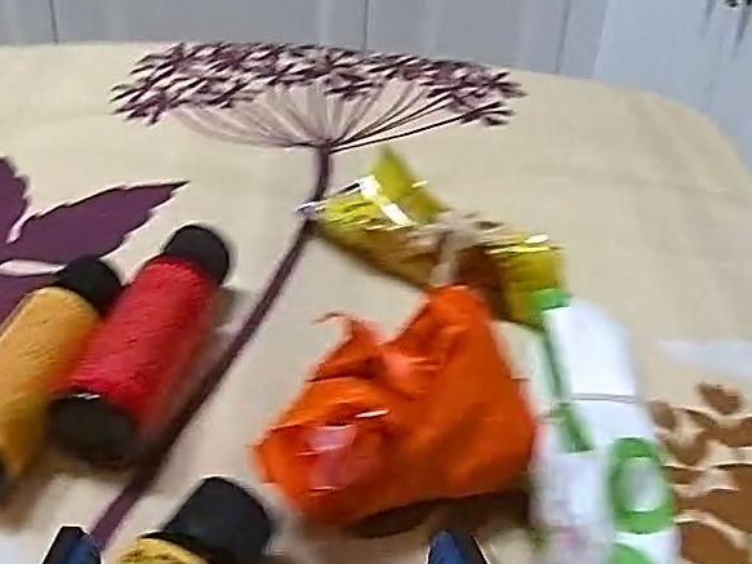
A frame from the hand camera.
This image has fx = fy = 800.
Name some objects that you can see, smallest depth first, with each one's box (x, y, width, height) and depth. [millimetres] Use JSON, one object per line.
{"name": "orange plastic bag", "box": [255, 287, 280, 240], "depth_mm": 148}
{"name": "red bottle", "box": [49, 225, 183, 242], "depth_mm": 164}
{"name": "yellow wrapper", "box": [304, 148, 260, 177], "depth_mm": 222}

